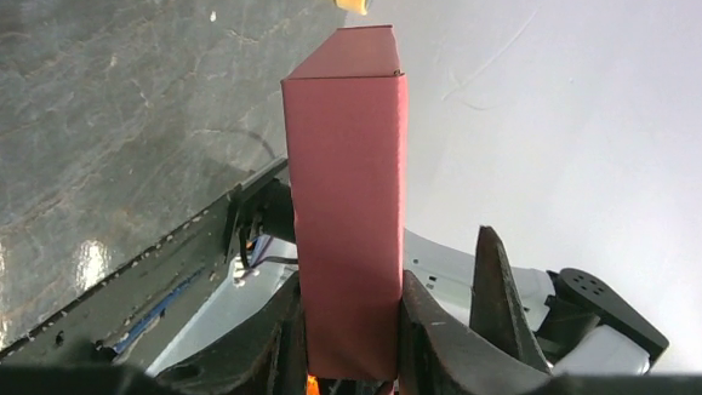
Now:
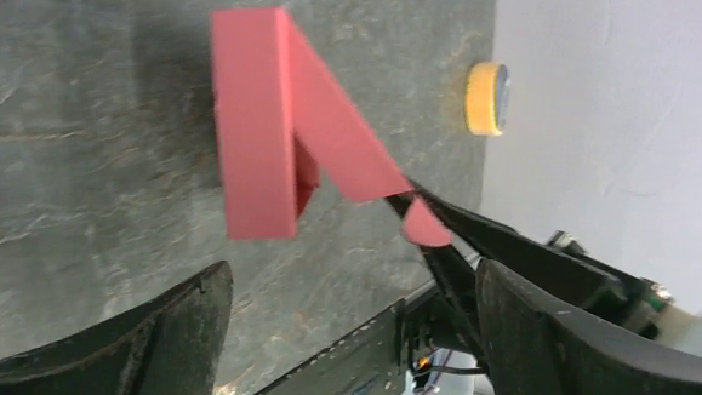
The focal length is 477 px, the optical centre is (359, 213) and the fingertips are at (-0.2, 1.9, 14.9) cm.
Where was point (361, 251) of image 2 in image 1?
[206, 133]
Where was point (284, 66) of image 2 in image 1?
out of view
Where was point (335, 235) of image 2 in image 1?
[179, 113]
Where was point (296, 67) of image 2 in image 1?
out of view
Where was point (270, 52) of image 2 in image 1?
out of view
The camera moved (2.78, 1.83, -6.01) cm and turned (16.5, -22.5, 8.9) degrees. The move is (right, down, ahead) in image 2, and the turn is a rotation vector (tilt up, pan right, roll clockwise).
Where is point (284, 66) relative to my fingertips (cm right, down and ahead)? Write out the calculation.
Same point in image 1: out of view, so can't triangulate
Depth by eye ≈ 16.4 cm
Right of the camera = (x − centre x) × depth ÷ focal length = (284 − 359) × 16.4 ÷ 477 = -2.6 cm
Down from the camera = (y − centre y) × depth ÷ focal length = (66 − 213) × 16.4 ÷ 477 = -5.1 cm
Offset = (right, down, depth) − fingertips = (-2.6, -5.1, 16.4) − (-0.2, 1.9, 14.9) = (-2.4, -7.0, 1.5) cm
If I closed now, would that point be between the fingertips? no
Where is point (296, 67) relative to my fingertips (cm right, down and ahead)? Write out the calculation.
Same point in image 1: out of view, so can't triangulate
Depth by eye ≈ 16.8 cm
Right of the camera = (x − centre x) × depth ÷ focal length = (296 − 359) × 16.8 ÷ 477 = -2.2 cm
Down from the camera = (y − centre y) × depth ÷ focal length = (67 − 213) × 16.8 ÷ 477 = -5.1 cm
Offset = (right, down, depth) − fingertips = (-2.2, -5.1, 16.8) − (-0.2, 1.9, 14.9) = (-2.0, -7.0, 1.9) cm
If I closed now, would that point be between the fingertips? no
